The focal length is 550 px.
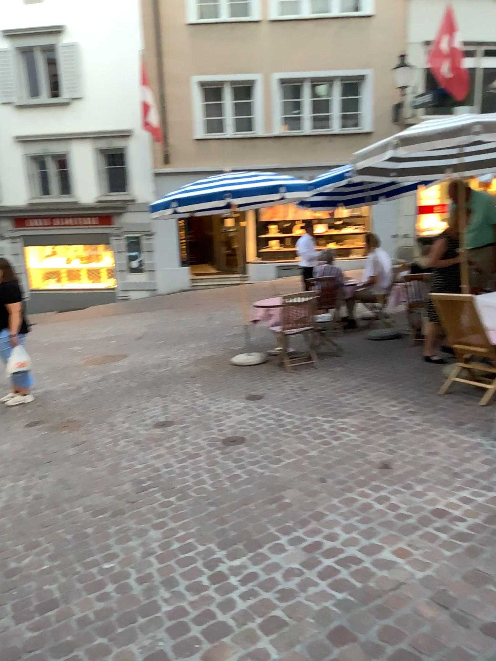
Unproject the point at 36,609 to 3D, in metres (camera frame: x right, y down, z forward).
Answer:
(-0.92, 1.24, 2.39)

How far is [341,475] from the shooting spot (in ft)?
11.1

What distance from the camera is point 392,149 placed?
4562 millimetres

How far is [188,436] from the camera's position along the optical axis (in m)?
4.39

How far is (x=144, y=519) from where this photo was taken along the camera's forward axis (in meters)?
3.10

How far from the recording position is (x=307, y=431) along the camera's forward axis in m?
4.22

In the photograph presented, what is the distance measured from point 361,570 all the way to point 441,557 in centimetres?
36

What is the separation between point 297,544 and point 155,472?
1393 mm

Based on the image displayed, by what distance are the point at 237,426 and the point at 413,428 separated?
1.38 metres

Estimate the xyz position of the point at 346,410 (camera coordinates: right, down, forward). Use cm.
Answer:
(83, 73, 460)

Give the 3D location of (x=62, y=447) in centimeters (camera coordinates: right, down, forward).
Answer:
(-151, 101, 449)

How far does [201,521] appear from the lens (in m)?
3.00

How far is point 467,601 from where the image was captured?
2.12 metres

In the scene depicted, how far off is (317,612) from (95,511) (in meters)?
1.62

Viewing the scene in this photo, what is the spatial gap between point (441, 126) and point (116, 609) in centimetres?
394

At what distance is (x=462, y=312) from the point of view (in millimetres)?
4574

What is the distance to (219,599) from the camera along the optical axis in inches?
91.5
